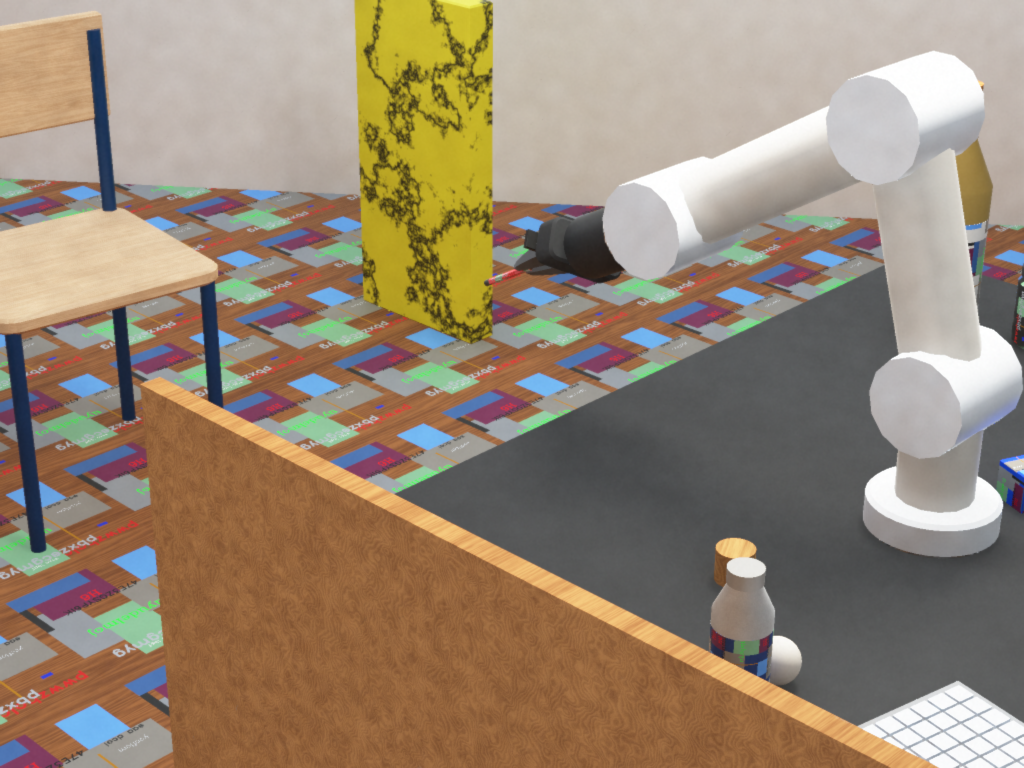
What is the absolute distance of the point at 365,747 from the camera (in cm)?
146.4

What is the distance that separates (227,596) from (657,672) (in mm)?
482

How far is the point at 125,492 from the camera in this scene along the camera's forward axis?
3548 millimetres

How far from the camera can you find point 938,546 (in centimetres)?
167.8

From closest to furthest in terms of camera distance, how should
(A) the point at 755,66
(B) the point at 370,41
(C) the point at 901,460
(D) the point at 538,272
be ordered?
(C) the point at 901,460, (D) the point at 538,272, (B) the point at 370,41, (A) the point at 755,66

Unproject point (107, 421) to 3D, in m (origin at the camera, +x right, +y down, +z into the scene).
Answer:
(-0.837, 0.078, 3.822)

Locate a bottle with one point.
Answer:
(744, 619)

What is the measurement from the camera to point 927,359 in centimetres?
162.7

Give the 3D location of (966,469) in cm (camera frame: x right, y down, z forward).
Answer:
(41.4, 7.8, 168.0)

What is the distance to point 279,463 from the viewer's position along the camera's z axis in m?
1.425

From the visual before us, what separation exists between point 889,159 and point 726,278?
297.4 cm

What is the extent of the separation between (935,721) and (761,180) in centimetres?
52.3

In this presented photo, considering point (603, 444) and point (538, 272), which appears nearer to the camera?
point (603, 444)

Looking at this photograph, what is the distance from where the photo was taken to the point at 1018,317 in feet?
6.879

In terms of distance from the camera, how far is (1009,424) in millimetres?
1935

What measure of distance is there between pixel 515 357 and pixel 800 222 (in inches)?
45.47

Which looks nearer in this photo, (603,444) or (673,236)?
(673,236)

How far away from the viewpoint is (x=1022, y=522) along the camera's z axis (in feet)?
5.736
